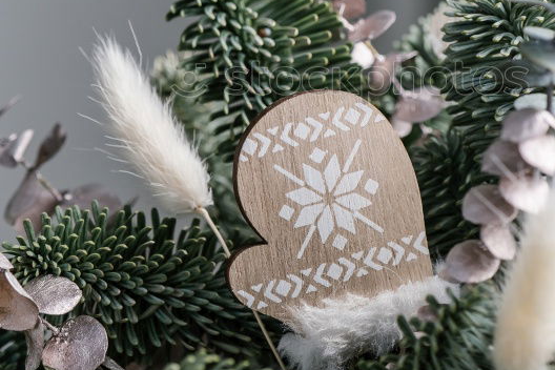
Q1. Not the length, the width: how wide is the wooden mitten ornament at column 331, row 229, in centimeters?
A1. Edge to edge, the wooden mitten ornament at column 331, row 229 spans 5.8 centimeters.

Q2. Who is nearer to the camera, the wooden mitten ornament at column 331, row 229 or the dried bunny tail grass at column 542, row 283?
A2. Comparing how far the wooden mitten ornament at column 331, row 229 and the dried bunny tail grass at column 542, row 283 are from the camera, the nearer is the dried bunny tail grass.

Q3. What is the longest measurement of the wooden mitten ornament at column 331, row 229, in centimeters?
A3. The true length of the wooden mitten ornament at column 331, row 229, not its pixel size, is 8.4 centimeters.

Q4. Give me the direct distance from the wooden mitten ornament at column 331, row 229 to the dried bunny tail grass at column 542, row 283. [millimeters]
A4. Going straight from the wooden mitten ornament at column 331, row 229 to the dried bunny tail grass at column 542, row 283 covers 89 millimeters.

